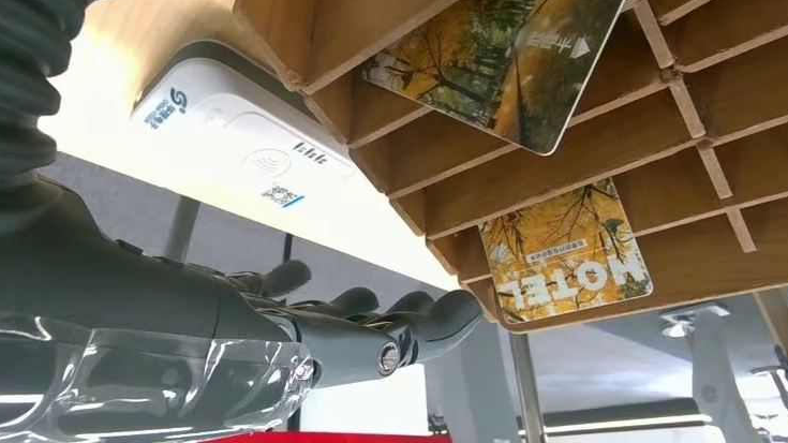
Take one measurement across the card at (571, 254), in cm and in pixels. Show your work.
Physical span ≈ 5.3 cm
Edge pixels: (494, 281), (633, 234)
Apparent span = sqrt((633 - 494)^2 + (281 - 234)^2) = 147 px
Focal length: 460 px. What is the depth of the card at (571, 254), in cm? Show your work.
Distance = focal length * physical span / apparent span = 460 * 5.3 / 147 = 16.6 cm
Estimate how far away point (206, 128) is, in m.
0.257
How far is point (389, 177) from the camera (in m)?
0.184
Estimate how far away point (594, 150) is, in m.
0.159
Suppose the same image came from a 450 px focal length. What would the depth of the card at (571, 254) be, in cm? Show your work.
Distance = focal length * physical span / apparent span = 450 * 5.3 / 147 = 16.2 cm
